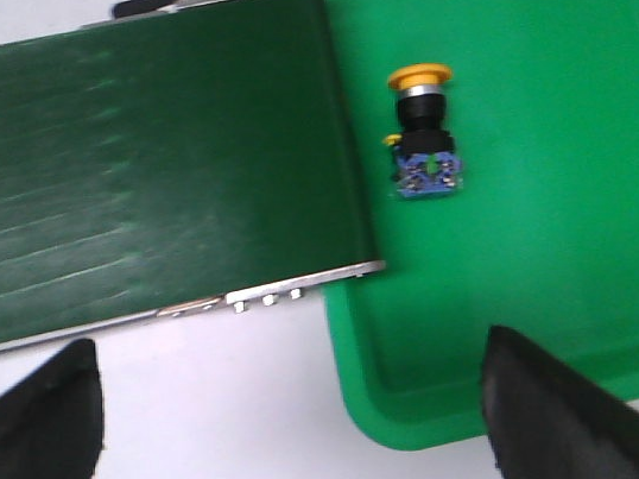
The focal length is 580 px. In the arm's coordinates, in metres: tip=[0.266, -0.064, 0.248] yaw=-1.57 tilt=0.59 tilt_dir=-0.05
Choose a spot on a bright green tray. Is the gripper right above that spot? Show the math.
Bright green tray: at (551, 246)
Where the gripper would land: (290, 364)
Error right in the image ≈ 0.161 m
Error up in the image ≈ 0.066 m
Image right, in the arm's axes = (cos(yaw), sin(yaw)) = (cos(-1.57), sin(-1.57)) = (0.001, -1.000)
Image up, in the arm's axes = (-sin(yaw), cos(yaw)) = (1.000, 0.001)
Move = error right × image right + error up × image up = 0.161 × (0.001, -1.000) + 0.066 × (1.000, 0.001) = (0.066, -0.161) m
Goal = tip + move = (0.266, -0.064) + (0.066, -0.161) = (0.332, -0.225) m
Distance to move = √(0.066² + (-0.161)²) = 0.174 m
Lined up (within 0.02 m)? 0.174 ≥ 0.02, so no
